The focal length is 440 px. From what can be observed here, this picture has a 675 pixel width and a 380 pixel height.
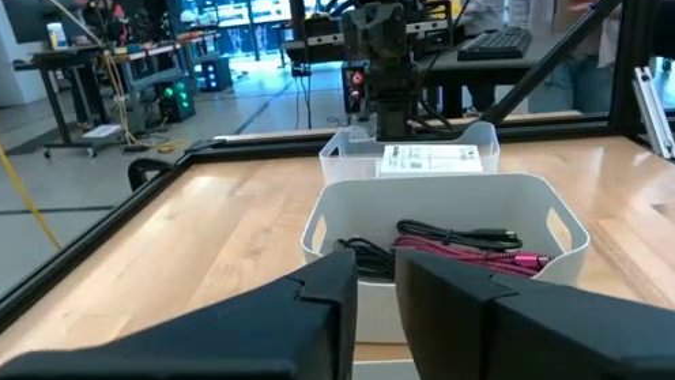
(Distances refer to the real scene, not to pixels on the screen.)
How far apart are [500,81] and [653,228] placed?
0.732m

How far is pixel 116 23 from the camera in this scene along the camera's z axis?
143.31 inches

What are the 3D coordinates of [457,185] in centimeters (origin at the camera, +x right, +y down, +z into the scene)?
(11.4, -0.4, 41.9)

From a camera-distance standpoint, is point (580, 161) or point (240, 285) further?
point (580, 161)

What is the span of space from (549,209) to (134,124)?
3.772 metres

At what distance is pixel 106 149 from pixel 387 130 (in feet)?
11.386

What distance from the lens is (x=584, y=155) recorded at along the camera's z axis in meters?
0.665

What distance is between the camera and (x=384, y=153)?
1.911ft

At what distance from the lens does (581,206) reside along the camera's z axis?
523 millimetres

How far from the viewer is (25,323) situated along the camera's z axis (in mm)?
412

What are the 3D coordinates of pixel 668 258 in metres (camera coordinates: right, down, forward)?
(0.312, 0.064, 0.416)

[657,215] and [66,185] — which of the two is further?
[66,185]

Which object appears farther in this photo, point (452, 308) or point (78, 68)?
point (78, 68)

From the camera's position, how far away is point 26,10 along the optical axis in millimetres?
3425

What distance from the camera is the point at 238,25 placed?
13.899 feet

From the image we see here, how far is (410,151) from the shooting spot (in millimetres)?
578

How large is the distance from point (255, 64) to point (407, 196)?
4.173 meters
